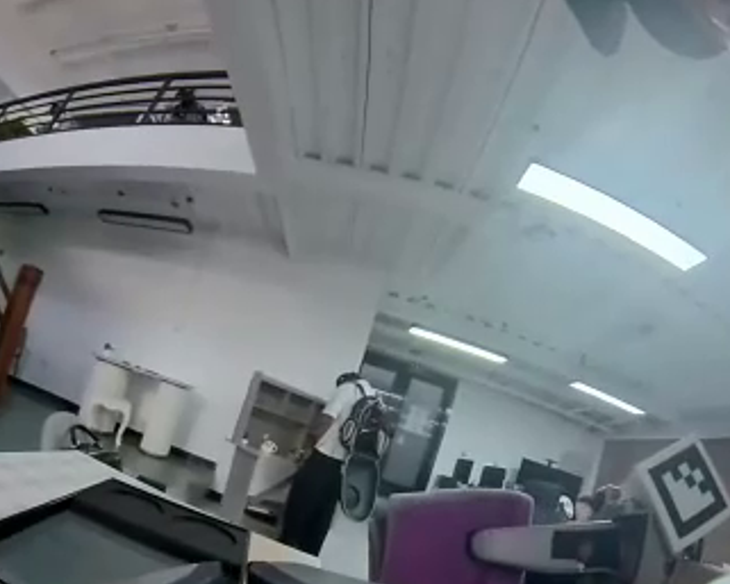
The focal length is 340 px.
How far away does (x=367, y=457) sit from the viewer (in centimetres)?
220.3

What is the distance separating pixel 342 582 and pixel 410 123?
8.128 ft

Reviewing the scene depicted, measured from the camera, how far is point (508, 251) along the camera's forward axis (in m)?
3.124

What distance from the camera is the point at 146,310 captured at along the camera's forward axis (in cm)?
311.7

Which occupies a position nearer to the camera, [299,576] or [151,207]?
[299,576]

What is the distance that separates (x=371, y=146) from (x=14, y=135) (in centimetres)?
404.8

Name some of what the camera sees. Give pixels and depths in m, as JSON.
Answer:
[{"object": "box", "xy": [89, 537], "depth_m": 0.180}]

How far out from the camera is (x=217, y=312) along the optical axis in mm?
3278

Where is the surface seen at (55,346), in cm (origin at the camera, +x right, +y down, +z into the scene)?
(-329.8, 39.8, 273.3)

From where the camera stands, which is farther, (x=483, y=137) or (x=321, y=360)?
(x=321, y=360)

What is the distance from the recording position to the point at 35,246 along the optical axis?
10.070 feet

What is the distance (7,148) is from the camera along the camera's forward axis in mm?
2496

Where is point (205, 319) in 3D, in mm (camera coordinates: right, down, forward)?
(-1570, 222, 3228)

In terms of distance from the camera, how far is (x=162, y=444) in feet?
8.272

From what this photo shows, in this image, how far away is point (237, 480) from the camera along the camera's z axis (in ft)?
7.238

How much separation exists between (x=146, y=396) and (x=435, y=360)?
135.66 inches

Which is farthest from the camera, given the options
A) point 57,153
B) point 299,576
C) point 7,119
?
point 7,119

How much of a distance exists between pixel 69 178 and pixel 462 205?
139.01 inches
